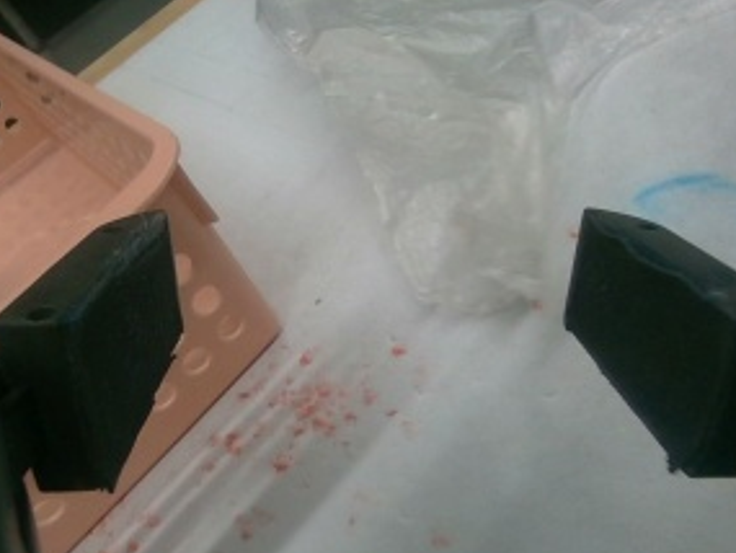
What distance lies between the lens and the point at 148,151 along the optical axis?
0.500 ft

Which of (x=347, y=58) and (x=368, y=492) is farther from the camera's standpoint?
(x=347, y=58)

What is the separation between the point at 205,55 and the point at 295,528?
12.21 inches

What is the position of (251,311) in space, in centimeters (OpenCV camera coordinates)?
(-3.8, 1.1, 18.2)

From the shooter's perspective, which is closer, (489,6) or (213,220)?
(213,220)

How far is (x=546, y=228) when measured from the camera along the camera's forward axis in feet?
0.623

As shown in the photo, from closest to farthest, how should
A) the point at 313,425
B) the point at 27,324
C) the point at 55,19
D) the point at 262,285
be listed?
the point at 27,324, the point at 313,425, the point at 262,285, the point at 55,19

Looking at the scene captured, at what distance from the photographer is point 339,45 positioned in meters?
0.302

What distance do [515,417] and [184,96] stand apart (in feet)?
0.913

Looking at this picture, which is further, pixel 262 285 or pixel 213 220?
pixel 262 285

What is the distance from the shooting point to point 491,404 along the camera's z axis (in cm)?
15.9

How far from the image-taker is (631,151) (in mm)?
198

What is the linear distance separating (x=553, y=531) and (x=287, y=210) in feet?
0.519

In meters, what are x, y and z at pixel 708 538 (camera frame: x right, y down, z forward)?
(0.075, 0.058, 0.125)

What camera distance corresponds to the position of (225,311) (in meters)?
0.174

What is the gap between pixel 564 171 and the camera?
7.97 inches

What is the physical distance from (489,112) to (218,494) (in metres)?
0.178

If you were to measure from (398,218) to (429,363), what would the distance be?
6.4cm

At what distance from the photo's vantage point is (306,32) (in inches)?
12.54

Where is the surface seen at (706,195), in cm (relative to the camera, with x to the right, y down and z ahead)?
(10.5, -2.5, 17.8)

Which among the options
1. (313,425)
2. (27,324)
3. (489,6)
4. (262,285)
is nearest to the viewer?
(27,324)

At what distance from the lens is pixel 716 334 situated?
0.076 meters
